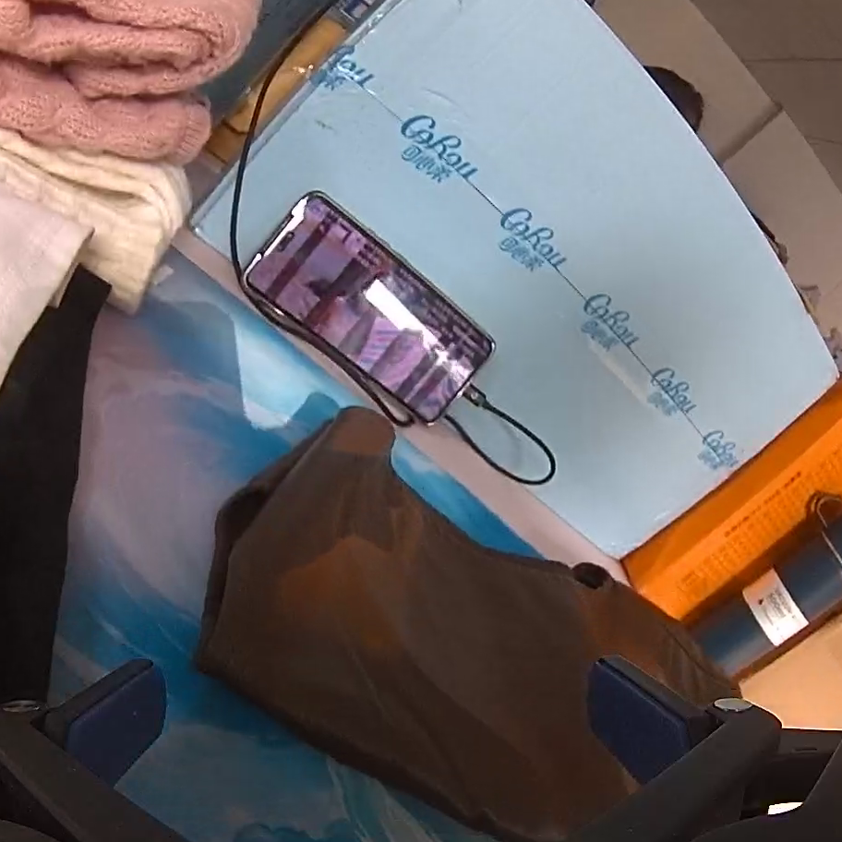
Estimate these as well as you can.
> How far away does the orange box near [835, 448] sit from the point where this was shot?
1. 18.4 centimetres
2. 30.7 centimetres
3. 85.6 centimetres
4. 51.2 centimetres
4
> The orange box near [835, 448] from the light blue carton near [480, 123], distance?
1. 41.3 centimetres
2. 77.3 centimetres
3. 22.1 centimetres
1
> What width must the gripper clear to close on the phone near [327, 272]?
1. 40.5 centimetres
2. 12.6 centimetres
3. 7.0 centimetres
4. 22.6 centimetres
3
